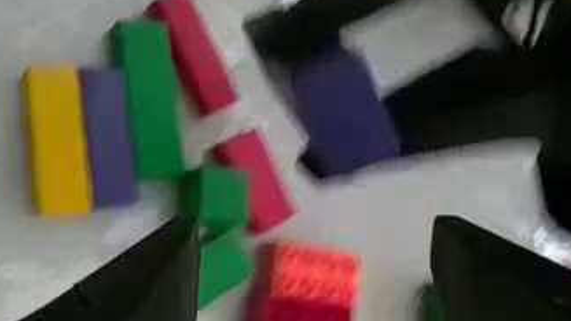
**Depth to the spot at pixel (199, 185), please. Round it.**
31 centimeters

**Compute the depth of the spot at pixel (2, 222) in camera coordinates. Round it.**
27 centimeters

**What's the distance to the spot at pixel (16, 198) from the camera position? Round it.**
28 centimeters

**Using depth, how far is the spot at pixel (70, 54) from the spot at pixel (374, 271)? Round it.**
25 centimeters

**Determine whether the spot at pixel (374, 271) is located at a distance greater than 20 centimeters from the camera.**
yes

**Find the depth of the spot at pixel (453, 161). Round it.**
50 centimeters

